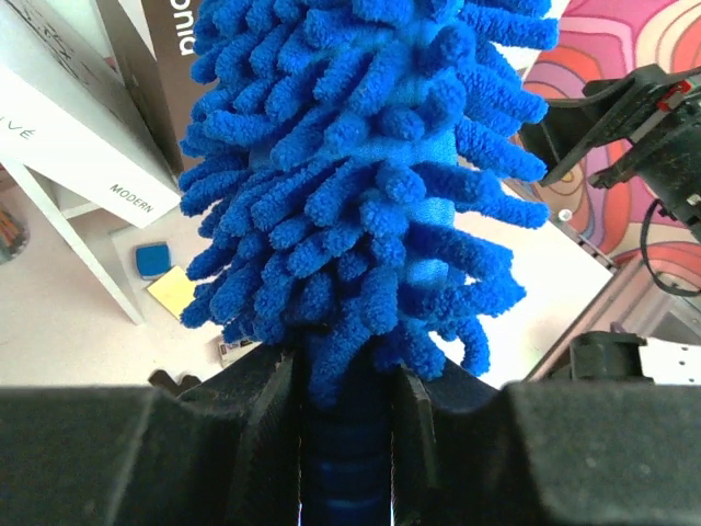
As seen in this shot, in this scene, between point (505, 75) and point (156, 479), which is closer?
point (156, 479)

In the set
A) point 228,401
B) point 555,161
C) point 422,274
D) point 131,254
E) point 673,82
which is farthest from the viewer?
point 131,254

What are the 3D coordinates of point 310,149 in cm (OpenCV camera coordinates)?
(-0.8, -2.3, 8.8)

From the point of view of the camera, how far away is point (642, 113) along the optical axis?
10.42 inches

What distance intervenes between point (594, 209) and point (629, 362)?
36.8cm

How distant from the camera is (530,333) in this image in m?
0.637

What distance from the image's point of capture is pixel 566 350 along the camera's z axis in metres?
0.629

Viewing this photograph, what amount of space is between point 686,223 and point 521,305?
383 millimetres

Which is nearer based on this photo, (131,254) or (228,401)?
(228,401)

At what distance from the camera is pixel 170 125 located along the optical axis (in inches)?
11.51

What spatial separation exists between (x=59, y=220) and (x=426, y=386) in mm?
377

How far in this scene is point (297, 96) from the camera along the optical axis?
0.091 meters

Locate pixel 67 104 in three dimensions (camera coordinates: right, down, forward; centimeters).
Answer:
(-16.5, -9.2, 24.8)

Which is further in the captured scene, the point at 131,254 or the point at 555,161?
the point at 131,254

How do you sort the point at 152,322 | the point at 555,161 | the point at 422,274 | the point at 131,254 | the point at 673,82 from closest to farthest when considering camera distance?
the point at 422,274 → the point at 673,82 → the point at 555,161 → the point at 152,322 → the point at 131,254

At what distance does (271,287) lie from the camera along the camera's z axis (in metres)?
0.090

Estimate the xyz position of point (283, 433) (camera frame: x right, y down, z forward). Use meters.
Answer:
(-0.012, 0.030, 0.075)

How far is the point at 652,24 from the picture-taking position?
0.545 m

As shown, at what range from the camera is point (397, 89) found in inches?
3.36

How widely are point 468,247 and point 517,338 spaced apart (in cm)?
60.4

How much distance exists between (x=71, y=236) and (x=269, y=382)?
379 mm

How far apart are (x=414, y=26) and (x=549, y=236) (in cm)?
72.5

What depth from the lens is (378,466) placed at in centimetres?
9.7
